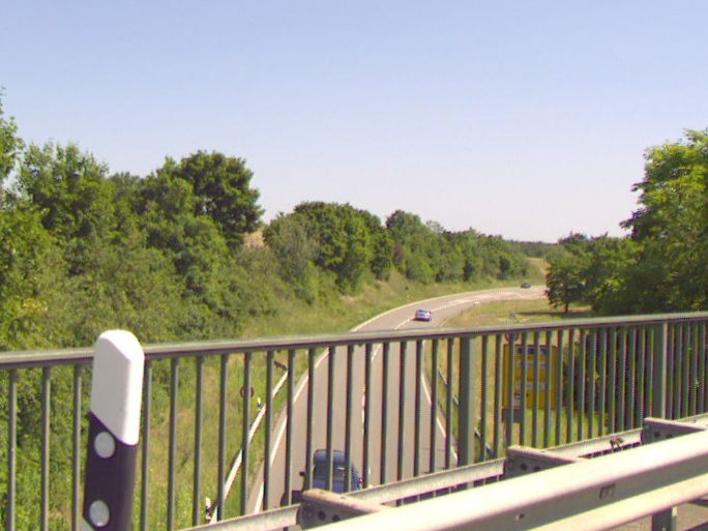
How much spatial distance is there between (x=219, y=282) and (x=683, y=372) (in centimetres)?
6051

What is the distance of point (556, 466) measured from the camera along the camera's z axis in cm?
4278

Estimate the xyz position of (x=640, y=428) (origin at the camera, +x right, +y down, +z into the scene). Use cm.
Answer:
(188, 106, 758)

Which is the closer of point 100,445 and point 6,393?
point 6,393

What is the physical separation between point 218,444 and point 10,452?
18897 mm

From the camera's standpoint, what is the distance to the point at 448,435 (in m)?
50.7

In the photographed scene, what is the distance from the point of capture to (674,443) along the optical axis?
27.5 feet

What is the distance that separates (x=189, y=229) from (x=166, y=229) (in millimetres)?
1766

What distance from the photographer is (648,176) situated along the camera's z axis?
40.8m

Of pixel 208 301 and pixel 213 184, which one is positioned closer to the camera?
pixel 208 301

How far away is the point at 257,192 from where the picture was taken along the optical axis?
239 ft

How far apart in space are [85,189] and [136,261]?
3463mm

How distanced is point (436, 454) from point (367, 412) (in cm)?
1008

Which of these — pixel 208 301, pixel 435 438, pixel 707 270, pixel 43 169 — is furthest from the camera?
pixel 208 301

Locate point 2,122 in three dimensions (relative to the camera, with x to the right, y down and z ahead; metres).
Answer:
(-6.23, -2.46, 17.49)

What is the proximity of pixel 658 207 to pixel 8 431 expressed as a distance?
75.0ft

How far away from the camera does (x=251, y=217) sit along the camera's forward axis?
240 feet

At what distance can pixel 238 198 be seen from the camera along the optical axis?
71848 mm

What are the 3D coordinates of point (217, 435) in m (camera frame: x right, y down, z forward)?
(-5.95, 7.09, 44.47)

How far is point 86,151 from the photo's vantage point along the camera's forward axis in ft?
125

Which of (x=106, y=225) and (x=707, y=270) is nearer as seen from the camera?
(x=707, y=270)

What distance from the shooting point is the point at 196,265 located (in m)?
58.0

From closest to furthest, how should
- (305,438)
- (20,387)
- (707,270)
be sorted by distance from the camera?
(20,387)
(707,270)
(305,438)
